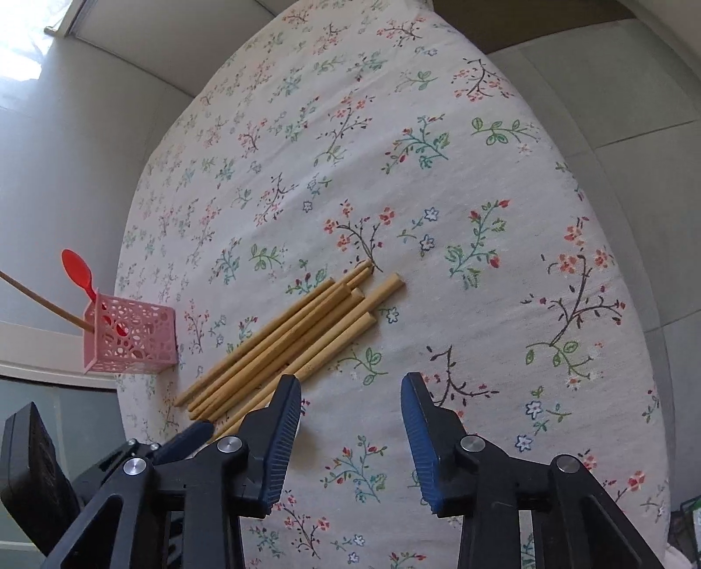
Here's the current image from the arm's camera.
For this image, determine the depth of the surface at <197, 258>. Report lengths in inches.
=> 13.1in
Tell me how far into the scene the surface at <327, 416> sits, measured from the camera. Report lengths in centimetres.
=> 20.4cm
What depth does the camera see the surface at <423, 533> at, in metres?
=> 0.153m
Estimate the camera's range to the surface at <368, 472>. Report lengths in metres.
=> 0.180m
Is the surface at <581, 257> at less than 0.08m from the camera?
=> No
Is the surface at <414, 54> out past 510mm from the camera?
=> No
